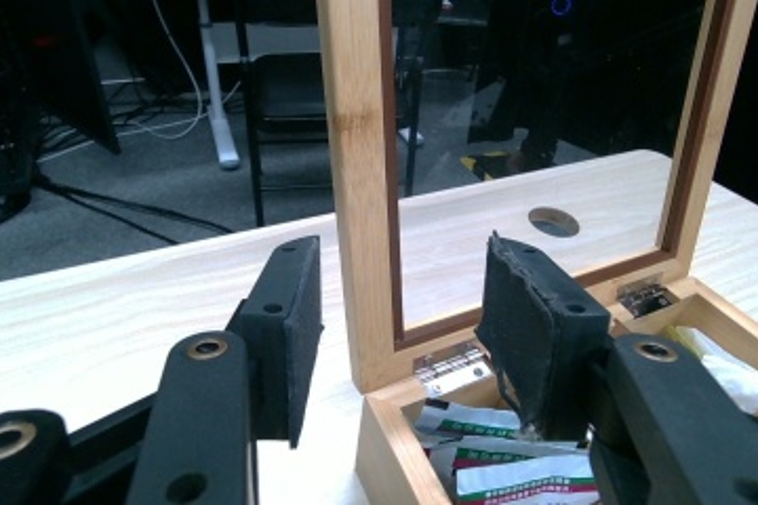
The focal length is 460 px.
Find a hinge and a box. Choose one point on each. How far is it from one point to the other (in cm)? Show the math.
Hinge: at (449, 369), depth: about 22.1 cm
Box: at (628, 255), depth: about 26.9 cm
Offset across the image: about 12.7 cm
Depth offset = 26.9 - 22.1 = 4.8 cm
Straight-line distance = sqrt(offset across the image^2 + depth offset^2) = sqrt(12.7^2 + 4.8^2) = 13.6 cm
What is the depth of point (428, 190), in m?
0.19
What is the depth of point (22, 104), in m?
1.63
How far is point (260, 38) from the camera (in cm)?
133.7
